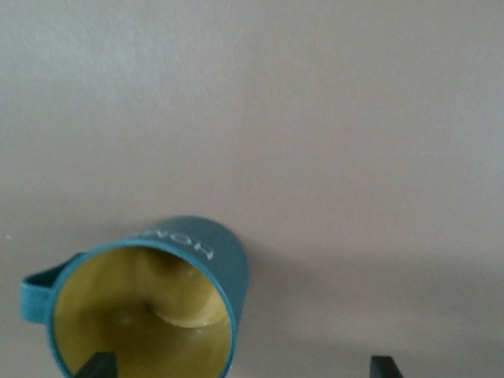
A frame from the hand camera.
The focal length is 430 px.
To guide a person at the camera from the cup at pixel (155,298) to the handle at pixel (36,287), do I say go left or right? left
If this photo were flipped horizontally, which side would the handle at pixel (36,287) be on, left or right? right
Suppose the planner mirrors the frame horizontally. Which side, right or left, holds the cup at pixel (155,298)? right
